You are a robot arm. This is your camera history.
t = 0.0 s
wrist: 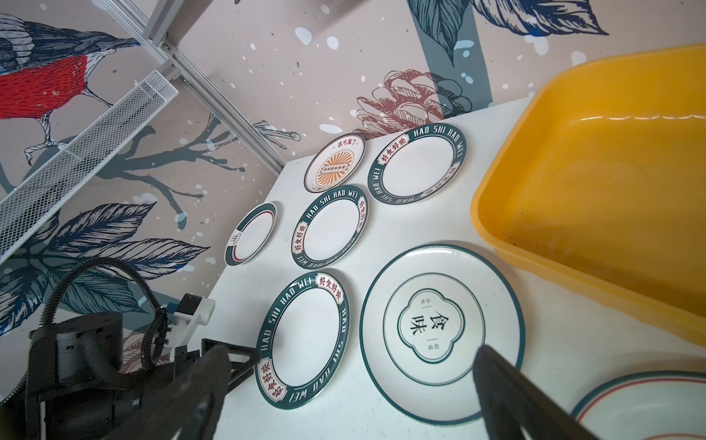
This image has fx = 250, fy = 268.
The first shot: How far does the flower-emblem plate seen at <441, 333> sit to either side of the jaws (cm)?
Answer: right: 10.4
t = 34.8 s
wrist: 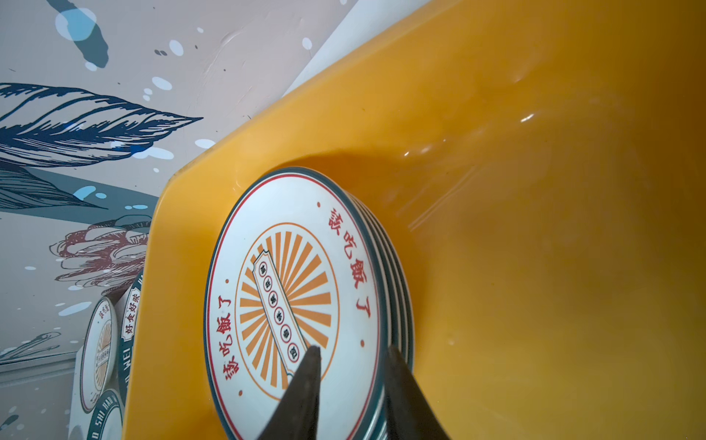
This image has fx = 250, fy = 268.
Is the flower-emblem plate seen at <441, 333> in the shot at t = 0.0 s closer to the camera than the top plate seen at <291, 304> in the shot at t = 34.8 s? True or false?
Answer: False
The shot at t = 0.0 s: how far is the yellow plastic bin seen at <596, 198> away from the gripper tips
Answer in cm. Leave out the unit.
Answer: 31.6
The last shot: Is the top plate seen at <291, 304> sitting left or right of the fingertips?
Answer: left
